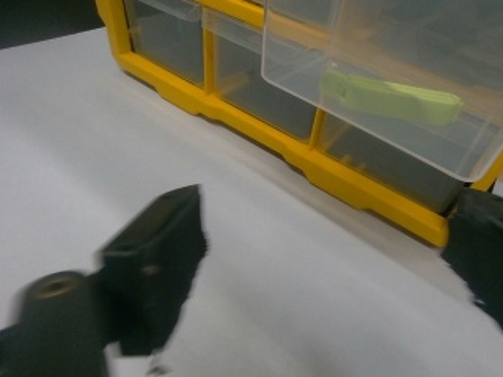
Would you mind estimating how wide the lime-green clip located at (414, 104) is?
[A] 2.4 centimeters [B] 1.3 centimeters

[B] 1.3 centimeters

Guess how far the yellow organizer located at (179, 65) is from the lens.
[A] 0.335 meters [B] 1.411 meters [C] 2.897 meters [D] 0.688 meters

[A] 0.335 meters

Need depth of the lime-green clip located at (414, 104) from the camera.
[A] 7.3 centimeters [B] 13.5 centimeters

[B] 13.5 centimeters

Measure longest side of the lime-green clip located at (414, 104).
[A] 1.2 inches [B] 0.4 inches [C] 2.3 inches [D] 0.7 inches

[C] 2.3 inches

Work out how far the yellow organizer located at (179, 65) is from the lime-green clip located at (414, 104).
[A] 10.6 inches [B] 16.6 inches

[A] 10.6 inches

